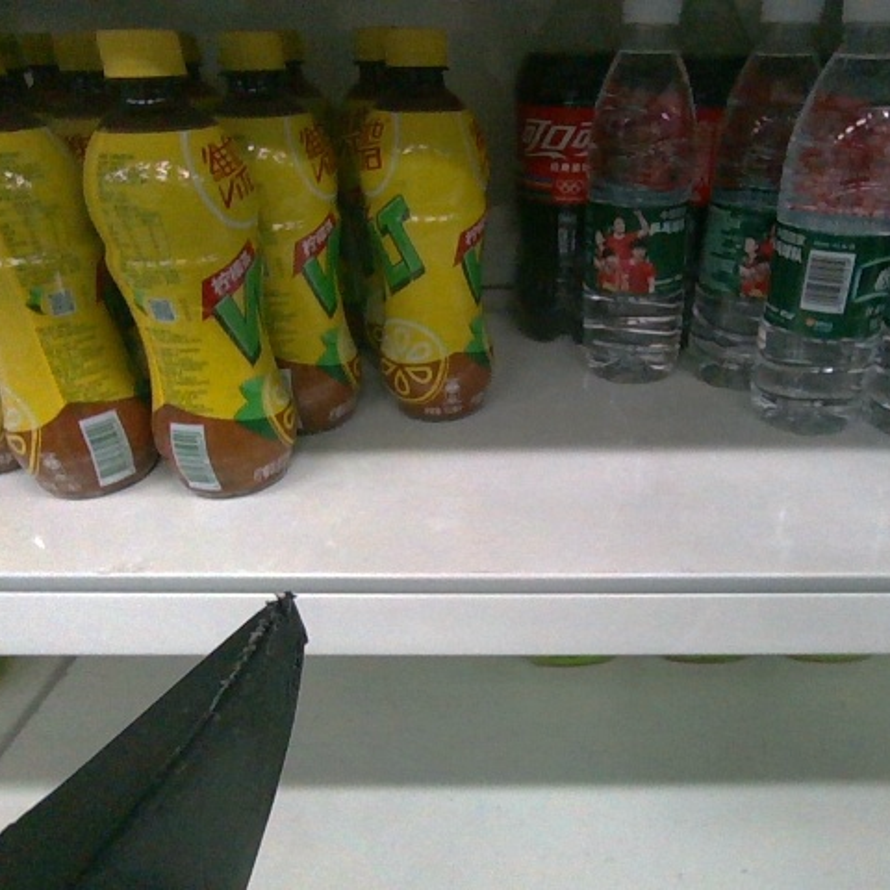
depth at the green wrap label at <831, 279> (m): 0.382
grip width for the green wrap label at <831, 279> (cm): 6.0
